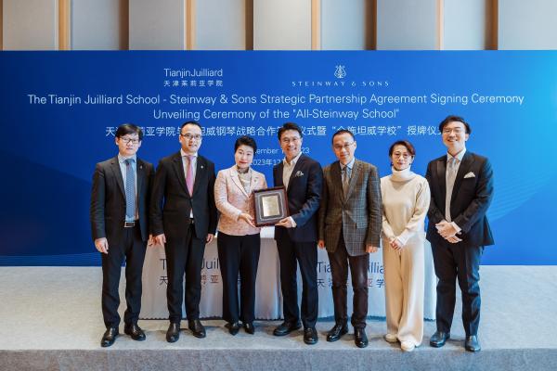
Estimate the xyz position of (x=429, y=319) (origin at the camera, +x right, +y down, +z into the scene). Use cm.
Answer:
(123, 109, 315)

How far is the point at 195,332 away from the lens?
9.02ft

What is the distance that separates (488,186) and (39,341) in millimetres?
3201

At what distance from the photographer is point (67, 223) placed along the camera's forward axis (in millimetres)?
4816

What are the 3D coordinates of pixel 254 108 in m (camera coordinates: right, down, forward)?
(-0.29, -0.94, 4.76)

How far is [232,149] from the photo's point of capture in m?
4.82

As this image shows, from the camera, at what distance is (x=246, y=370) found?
2.54 m

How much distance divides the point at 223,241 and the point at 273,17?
3.25 metres

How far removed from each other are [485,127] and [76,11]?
5.25m

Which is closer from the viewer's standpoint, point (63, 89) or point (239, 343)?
point (239, 343)

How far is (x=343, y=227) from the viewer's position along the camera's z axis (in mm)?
2578

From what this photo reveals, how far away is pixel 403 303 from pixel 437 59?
3.23 m

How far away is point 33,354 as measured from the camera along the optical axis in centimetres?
255

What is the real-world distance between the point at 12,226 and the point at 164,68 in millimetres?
2725

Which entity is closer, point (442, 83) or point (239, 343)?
point (239, 343)

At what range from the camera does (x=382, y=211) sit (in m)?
2.61

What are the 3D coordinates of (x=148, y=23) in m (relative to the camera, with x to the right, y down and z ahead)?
(-1.62, -2.01, 4.81)

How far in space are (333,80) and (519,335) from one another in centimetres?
321

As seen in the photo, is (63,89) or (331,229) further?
(63,89)

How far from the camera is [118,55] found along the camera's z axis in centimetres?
467

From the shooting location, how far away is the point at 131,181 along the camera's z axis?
2.63 meters
